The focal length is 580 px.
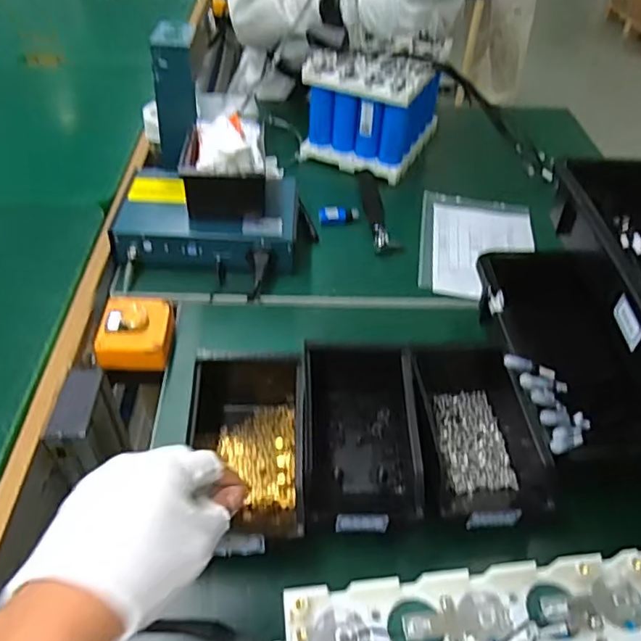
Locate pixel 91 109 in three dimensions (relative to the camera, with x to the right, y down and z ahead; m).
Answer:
(-0.677, -0.622, 1.711)

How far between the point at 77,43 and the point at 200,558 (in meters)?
1.713

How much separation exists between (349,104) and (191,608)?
2.424 feet

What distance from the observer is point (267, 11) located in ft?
3.013

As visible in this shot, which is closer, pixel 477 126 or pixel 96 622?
pixel 96 622

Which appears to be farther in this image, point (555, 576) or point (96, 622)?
point (555, 576)

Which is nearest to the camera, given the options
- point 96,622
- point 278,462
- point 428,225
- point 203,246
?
point 96,622

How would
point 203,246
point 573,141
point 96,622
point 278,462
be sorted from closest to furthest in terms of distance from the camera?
point 96,622 < point 278,462 < point 203,246 < point 573,141

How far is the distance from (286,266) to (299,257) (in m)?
0.035

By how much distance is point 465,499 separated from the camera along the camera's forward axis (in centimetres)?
54.2

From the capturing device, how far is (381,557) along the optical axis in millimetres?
515

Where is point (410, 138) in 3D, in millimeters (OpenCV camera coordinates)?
(148, -297, 942)

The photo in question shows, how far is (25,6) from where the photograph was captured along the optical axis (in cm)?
152.3

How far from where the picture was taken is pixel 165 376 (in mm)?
629

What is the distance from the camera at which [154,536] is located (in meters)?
0.286

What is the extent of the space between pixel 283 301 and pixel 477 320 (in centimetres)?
24.1

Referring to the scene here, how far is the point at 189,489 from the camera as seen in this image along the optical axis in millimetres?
323

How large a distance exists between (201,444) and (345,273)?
1.023 ft

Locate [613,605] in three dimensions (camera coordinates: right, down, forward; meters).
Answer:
(0.175, 0.170, 0.342)

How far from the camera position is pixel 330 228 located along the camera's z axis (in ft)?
2.738

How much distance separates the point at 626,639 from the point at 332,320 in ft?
1.439

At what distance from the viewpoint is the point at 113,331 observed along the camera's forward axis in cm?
62.6

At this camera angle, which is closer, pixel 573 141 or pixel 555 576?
pixel 555 576
